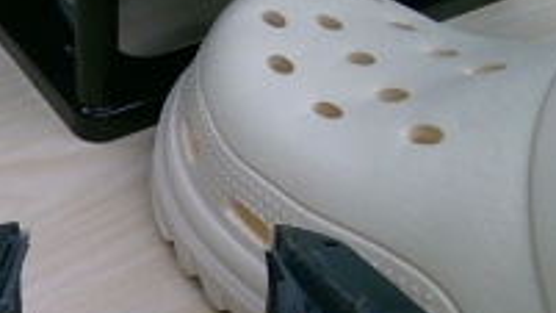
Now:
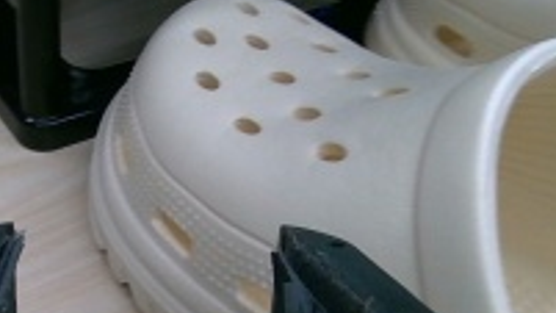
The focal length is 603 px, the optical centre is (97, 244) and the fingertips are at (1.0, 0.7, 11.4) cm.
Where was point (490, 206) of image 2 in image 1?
out of view
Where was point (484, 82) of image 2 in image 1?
out of view
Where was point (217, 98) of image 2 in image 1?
[291, 81]
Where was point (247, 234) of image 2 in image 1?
[333, 222]
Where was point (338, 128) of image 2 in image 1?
[431, 109]
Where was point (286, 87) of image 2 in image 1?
[366, 68]
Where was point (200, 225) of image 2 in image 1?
[280, 214]
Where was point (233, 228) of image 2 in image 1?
[317, 217]
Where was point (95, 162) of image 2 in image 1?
[158, 151]
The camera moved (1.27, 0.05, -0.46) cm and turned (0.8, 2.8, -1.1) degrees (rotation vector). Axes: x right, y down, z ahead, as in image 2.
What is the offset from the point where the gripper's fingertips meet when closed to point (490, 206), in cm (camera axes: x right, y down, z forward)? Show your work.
Match in image 1: out of view, so can't triangulate
Estimated depth ~ 12.0 cm
Right of the camera = (x - centre x) * depth / focal length = (490 - 97) * 12.0 / 603 = 7.8 cm
Down from the camera = (y - centre y) * depth / focal length = (206 - 244) * 12.0 / 603 = -0.8 cm
From the fingertips = (right, down, depth) - fingertips = (7.8, -0.8, 12.0) - (1.0, 0.7, 11.4) = (6.8, -1.5, 0.6) cm
Would closing now pinch that exact spot? no
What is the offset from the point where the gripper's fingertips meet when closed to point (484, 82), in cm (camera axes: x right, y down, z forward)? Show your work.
Match in image 1: out of view, so can't triangulate
Estimated depth ~ 13.1 cm
Right of the camera = (x - centre x) * depth / focal length = (484 - 97) * 13.1 / 603 = 8.4 cm
Down from the camera = (y - centre y) * depth / focal length = (82 - 244) * 13.1 / 603 = -3.5 cm
From the fingertips = (right, down, depth) - fingertips = (8.4, -3.5, 13.1) - (1.0, 0.7, 11.4) = (7.4, -4.2, 1.7) cm
Would closing now pinch that exact spot? no
